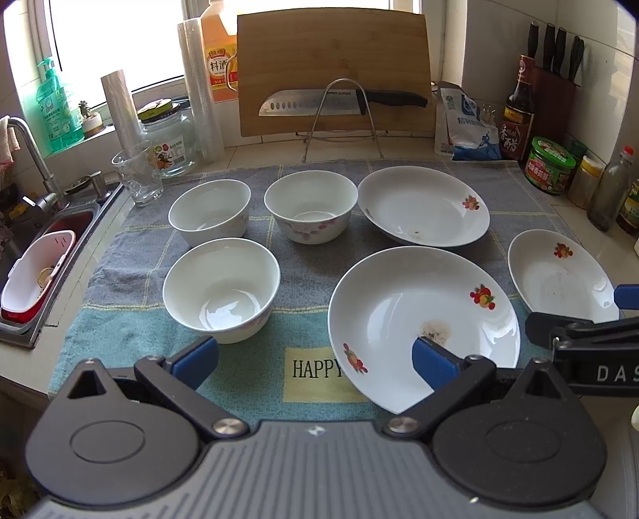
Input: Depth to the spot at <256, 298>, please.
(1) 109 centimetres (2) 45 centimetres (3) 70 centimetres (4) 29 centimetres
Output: (4)
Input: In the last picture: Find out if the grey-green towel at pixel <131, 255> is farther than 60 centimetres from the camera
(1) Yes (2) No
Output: (2)
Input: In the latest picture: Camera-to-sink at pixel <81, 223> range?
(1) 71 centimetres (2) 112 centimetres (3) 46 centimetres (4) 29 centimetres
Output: (3)
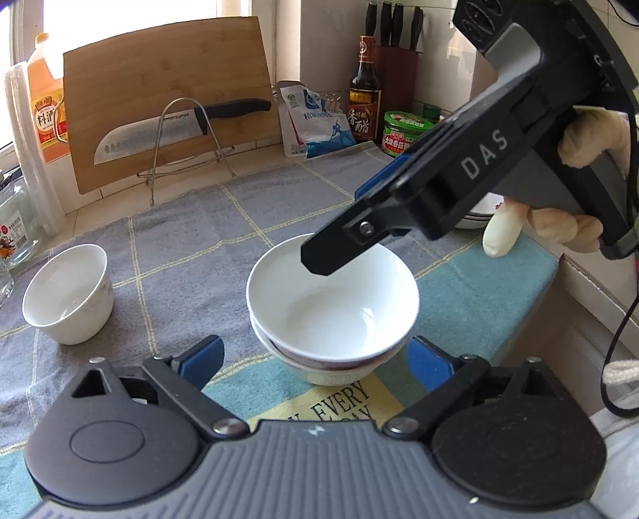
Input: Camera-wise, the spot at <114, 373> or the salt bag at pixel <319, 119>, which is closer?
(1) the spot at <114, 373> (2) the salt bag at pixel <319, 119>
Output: (1)
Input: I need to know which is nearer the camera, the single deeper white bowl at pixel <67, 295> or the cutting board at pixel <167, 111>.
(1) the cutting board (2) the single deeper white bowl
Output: (2)
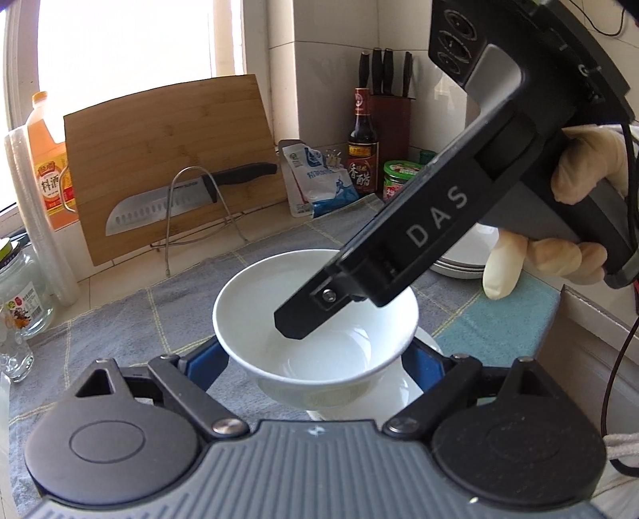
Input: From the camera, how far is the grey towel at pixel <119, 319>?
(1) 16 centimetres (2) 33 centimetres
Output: (2)
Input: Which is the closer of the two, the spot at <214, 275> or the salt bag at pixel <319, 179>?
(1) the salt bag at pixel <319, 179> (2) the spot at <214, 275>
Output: (2)
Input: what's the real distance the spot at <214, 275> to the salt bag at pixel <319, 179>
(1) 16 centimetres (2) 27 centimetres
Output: (2)
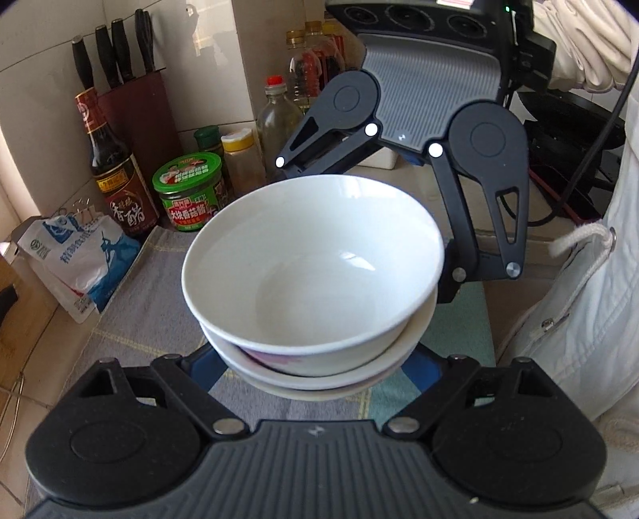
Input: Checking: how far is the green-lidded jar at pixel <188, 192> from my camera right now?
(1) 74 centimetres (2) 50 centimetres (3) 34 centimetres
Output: (3)
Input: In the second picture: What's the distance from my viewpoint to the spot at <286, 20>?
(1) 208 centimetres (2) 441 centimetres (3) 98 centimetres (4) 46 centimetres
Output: (4)
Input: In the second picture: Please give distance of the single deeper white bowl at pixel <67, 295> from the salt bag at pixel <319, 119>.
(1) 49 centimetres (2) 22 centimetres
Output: (1)
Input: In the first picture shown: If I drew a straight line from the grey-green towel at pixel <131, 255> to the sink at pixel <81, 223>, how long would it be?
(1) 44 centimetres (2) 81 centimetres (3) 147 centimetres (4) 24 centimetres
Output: (4)
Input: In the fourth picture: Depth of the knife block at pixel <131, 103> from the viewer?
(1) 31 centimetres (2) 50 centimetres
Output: (1)
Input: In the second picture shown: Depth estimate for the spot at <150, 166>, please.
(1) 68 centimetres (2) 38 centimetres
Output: (2)
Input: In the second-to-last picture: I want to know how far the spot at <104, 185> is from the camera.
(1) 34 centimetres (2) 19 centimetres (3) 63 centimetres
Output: (1)
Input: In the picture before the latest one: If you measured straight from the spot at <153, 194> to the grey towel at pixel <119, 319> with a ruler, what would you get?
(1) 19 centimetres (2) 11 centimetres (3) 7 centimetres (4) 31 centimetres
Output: (1)
